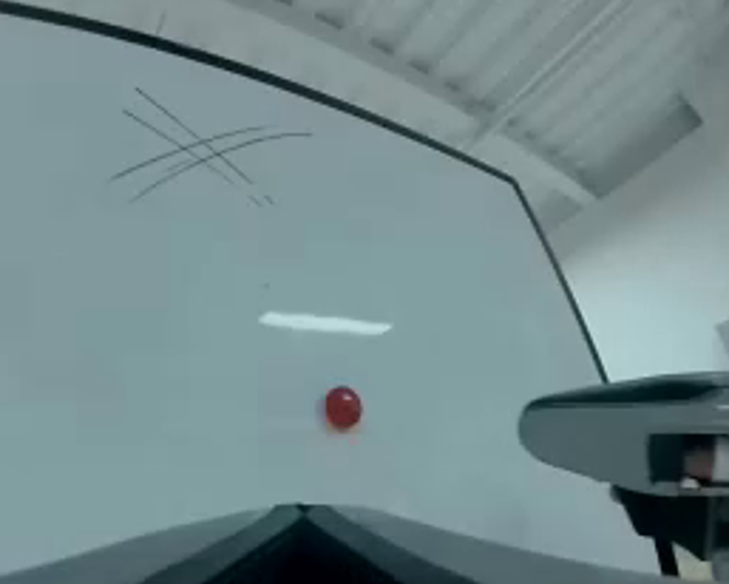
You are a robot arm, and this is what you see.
- the magnet near (344, 412) depth from viewpoint (inches): 11.5
- the magnet near (344, 412) ↔ the surface at (279, 228) distance (inches): 6.4
- the surface at (279, 228) camera depth (inches): 13.9
- depth reading for the surface at (92, 46) (inches): 12.6
- deeper of the surface at (435, 49) and the surface at (361, 327): surface at (435, 49)
- depth at the surface at (673, 290) (inches): 110.2
- the surface at (563, 168) distance from viewpoint (inches): 116.2
- estimated depth of the surface at (188, 282) (inches): 10.8
